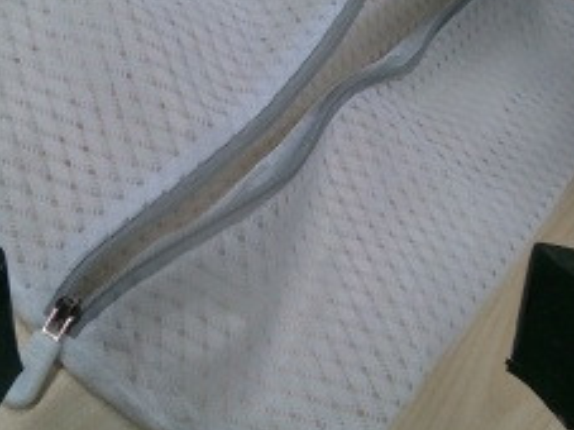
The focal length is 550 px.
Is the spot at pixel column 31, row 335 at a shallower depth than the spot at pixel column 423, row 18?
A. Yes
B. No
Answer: A. Yes
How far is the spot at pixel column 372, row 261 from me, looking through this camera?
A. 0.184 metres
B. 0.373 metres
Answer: A. 0.184 metres
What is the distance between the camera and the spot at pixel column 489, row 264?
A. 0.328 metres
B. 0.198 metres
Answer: B. 0.198 metres
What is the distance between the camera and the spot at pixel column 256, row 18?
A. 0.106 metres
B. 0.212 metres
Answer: B. 0.212 metres
